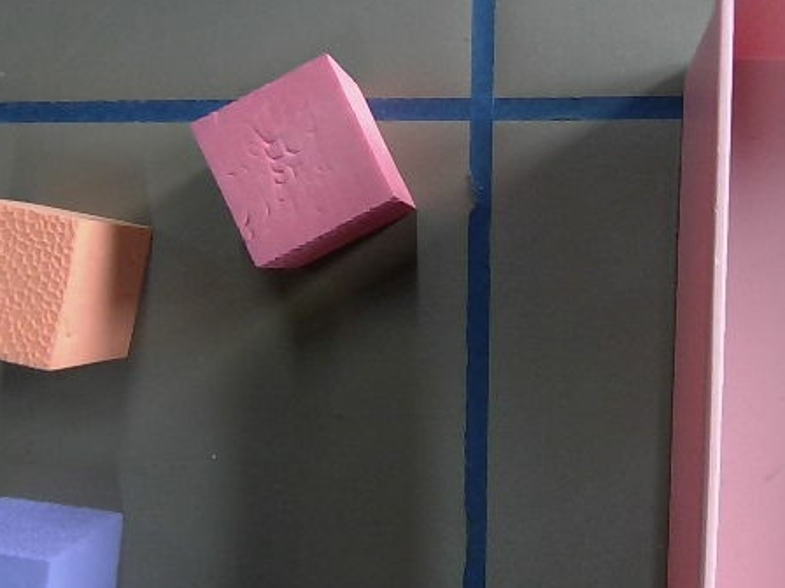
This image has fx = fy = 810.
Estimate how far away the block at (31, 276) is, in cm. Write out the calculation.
Actual span ~ 6.1 cm
Edges: (14, 363), (46, 207)
Span in pixels = sqrt((46 - 14)**2 + (363 - 207)**2) = 159 px
Depth = focal length * actual span / span in pixels = 810 * 6.1 / 159 = 31.1 cm
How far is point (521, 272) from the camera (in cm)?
35.7
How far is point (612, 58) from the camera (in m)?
0.354
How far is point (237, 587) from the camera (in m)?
0.366
